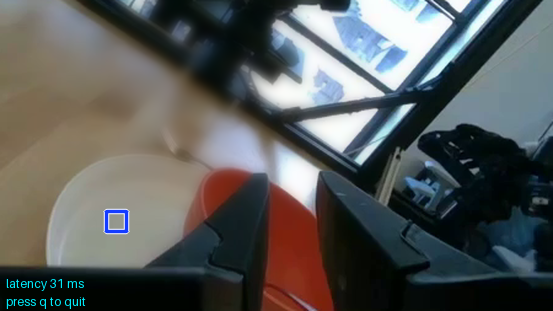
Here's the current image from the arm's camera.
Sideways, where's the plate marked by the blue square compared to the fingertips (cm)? left: 11.9
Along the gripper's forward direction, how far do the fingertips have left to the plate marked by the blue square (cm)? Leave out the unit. 18.3
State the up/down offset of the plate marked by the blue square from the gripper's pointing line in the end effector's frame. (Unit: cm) down: 13.5
